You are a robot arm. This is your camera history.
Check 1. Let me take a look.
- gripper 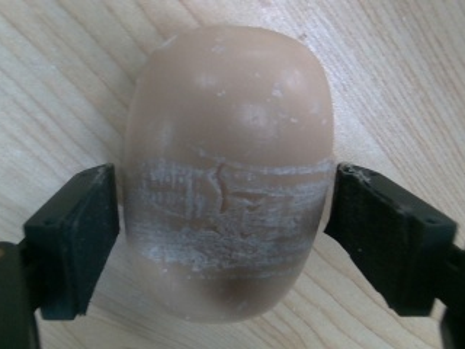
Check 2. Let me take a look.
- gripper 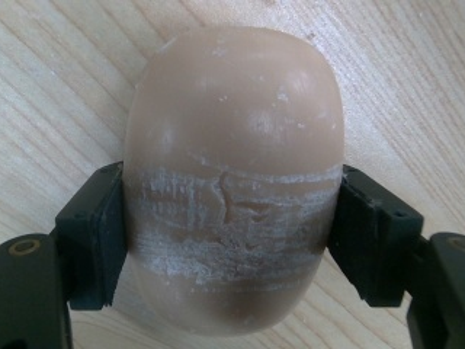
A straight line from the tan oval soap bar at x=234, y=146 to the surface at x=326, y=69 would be 2.9 cm long.
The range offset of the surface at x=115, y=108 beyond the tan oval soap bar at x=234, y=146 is 2.5 cm.
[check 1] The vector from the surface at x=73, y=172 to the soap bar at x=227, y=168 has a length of 5.8 cm.
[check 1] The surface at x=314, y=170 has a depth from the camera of 7.7 cm.
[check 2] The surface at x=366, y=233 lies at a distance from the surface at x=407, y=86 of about 4.9 cm.
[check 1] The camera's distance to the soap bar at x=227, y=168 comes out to 7.0 cm.
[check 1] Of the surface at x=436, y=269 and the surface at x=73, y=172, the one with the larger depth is the surface at x=73, y=172.
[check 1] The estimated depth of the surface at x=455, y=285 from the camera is 6.7 cm.
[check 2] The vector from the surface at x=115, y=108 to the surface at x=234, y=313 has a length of 6.6 cm.
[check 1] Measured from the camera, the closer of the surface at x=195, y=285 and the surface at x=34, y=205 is the surface at x=195, y=285.
